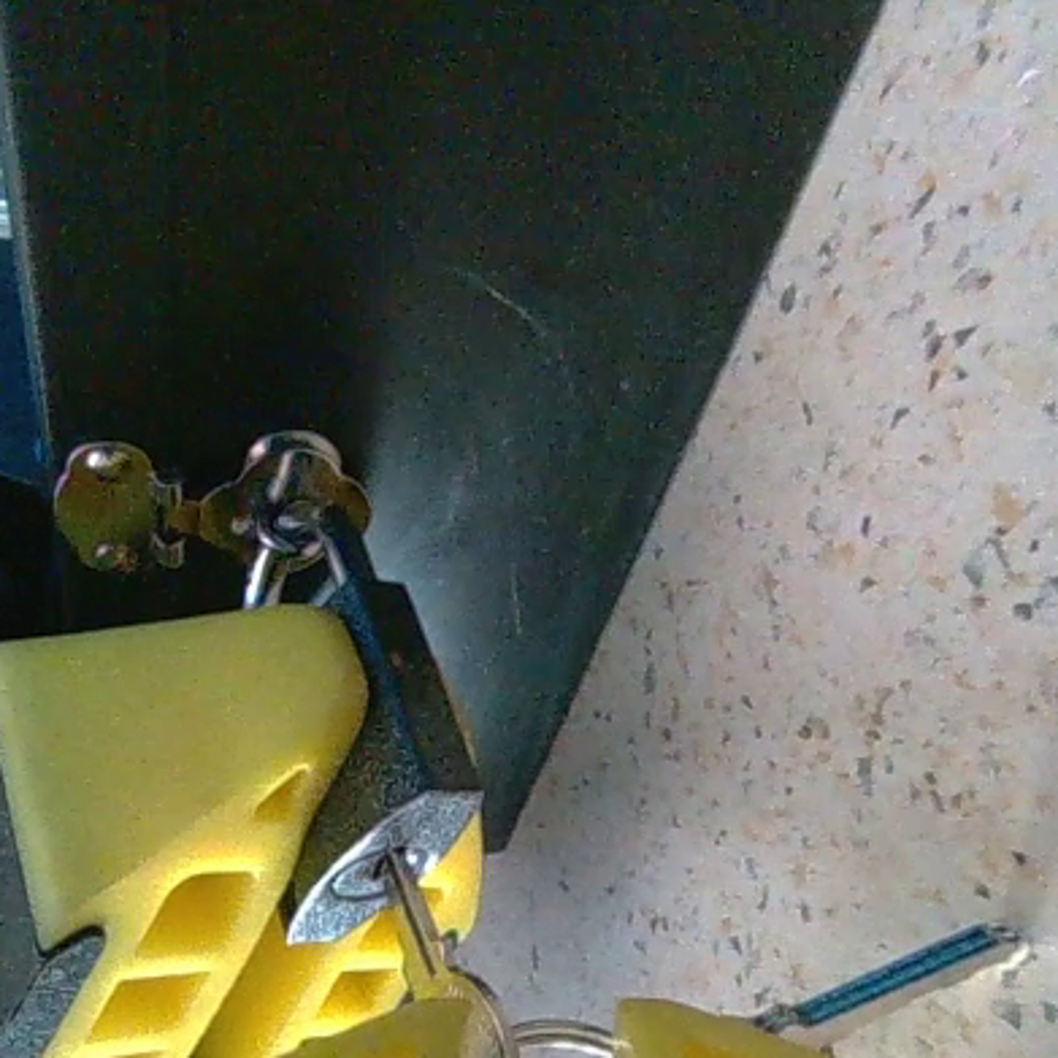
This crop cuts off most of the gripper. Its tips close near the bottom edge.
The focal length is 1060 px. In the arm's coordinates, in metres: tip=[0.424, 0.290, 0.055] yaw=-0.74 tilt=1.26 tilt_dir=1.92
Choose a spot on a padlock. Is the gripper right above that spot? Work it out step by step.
Padlock: pixel (385, 786)
Going straight down, the gripper lands at: (910, 996)
Gap right in the picture ≈ -0.022 m
Gap up in the picture ≈ 0.021 m
Picture right, in the arm's axes = (cos(yaw), sin(yaw)) = (cos(-0.74), sin(-0.74)) = (0.738, -0.674)
Picture up, in the arm's axes = (-sin(yaw), cos(yaw)) = (0.674, 0.738)
Move = gap right × picture right + gap up × picture up = -0.022 × (0.738, -0.674) + 0.021 × (0.674, 0.738) = (-0.002, 0.030) m
Goal = tip + move = (0.424, 0.290) + (-0.002, 0.030) = (0.422, 0.320) m
Distance to move = √((-0.002)² + 0.030²) = 0.030 m
Lined up (within 0.02 m)? 0.030 ≥ 0.02, so no
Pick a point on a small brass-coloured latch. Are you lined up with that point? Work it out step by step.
Small brass-coloured latch: pixel (120, 504)
Going straight down, the gripper lands at: (910, 996)
Gap right in the picture ≈ -0.056 m
Gap up in the picture ≈ 0.053 m
Picture right, in the arm's axes = (cos(yaw), sin(yaw)) = (cos(-0.74), sin(-0.74)) = (0.738, -0.674)
Picture up, in the arm's axes = (-sin(yaw), cos(yaw)) = (0.674, 0.738)
Move = gap right × picture right + gap up × picture up = -0.056 × (0.738, -0.674) + 0.053 × (0.674, 0.738) = (-0.006, 0.077) m
Goal = tip + move = (0.424, 0.290) + (-0.006, 0.077) = (0.418, 0.367) m
Distance to move = √((-0.006)² + 0.077²) = 0.077 m
Lined up (within 0.02 m)? 0.077 ≥ 0.02, so no
